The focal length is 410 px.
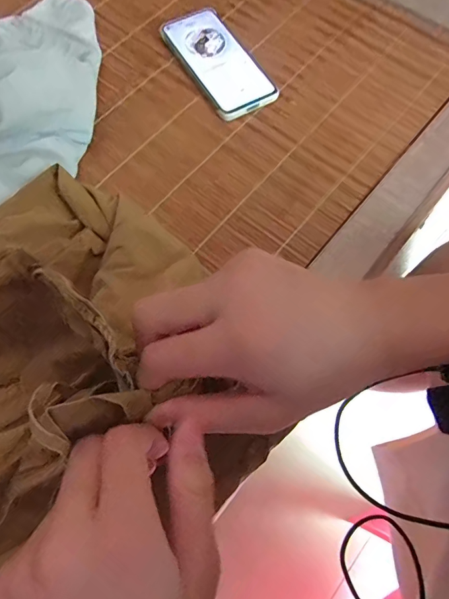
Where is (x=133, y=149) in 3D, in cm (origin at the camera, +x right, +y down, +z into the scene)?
(-10.1, -15.9, 45.3)

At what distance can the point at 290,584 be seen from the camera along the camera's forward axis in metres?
0.701

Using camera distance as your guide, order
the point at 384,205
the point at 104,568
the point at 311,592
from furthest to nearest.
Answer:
the point at 311,592
the point at 384,205
the point at 104,568

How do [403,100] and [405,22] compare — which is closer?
[403,100]

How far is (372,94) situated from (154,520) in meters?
0.523

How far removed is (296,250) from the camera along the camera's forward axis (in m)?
0.418

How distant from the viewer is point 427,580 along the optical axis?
1.327 feet

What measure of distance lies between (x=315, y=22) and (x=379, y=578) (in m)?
0.783

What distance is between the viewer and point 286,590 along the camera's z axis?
0.696 meters

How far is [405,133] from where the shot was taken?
0.500m

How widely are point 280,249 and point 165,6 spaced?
0.363 metres

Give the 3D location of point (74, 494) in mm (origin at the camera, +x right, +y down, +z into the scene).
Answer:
(-65, 84, 163)

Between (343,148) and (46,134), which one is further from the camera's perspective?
(343,148)

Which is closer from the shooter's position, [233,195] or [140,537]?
[140,537]

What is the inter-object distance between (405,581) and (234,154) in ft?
1.677

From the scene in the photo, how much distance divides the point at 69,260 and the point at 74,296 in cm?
15.8

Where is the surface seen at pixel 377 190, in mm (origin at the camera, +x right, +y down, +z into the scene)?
(158, -112, 462)

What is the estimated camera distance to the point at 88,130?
432 millimetres

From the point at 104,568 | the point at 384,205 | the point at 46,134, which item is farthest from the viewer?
the point at 384,205

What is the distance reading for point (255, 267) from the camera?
0.216 metres

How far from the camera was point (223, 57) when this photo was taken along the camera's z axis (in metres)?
0.515

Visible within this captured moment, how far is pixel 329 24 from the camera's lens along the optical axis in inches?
22.28

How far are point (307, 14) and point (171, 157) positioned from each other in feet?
0.914
